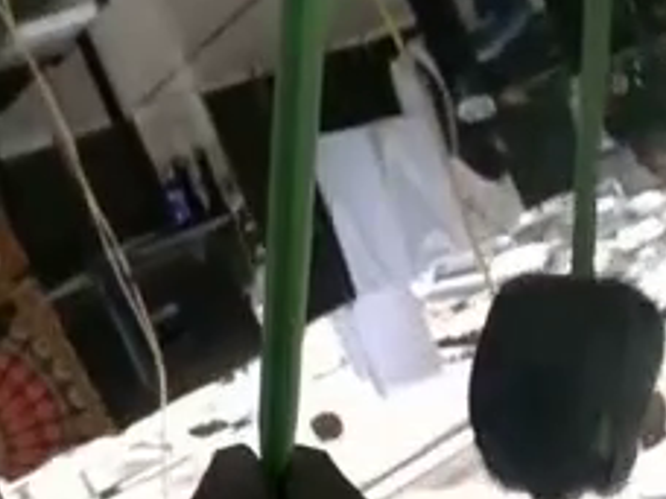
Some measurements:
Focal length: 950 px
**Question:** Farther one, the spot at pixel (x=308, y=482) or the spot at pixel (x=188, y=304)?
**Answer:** the spot at pixel (x=188, y=304)

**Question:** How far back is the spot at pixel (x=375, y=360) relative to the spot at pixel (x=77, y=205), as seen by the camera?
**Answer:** ~1.52m

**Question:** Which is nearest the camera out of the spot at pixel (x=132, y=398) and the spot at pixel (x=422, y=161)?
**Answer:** the spot at pixel (x=132, y=398)

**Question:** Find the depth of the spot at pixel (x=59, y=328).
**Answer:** ~3.11m

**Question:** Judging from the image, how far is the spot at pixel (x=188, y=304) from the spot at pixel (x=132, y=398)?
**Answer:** ~0.37m

